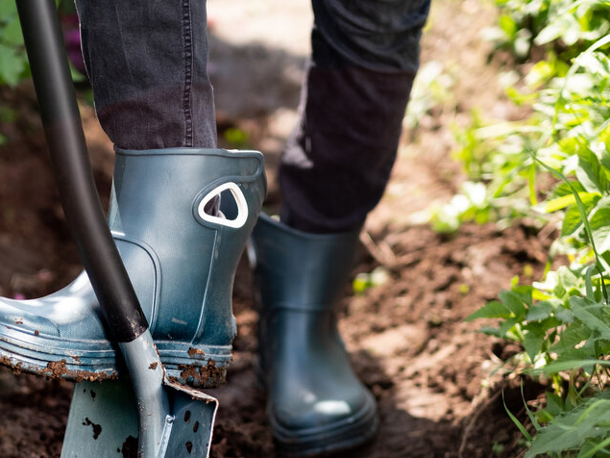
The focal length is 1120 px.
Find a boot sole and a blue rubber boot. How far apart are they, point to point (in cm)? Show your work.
Boot sole: pixel (82, 354), depth ≈ 108.1 cm
Blue rubber boot: pixel (157, 271), depth ≈ 111.3 cm
Offset across the image ≈ 10.8 cm
Depth offset = 111.3 - 108.1 = 3.2 cm
Straight-line distance = √(offset across the image² + depth offset²) = √(10.8² + 3.2²) = 11.3 cm
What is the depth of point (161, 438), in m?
1.099
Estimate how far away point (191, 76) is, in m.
1.087
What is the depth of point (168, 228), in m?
1.110
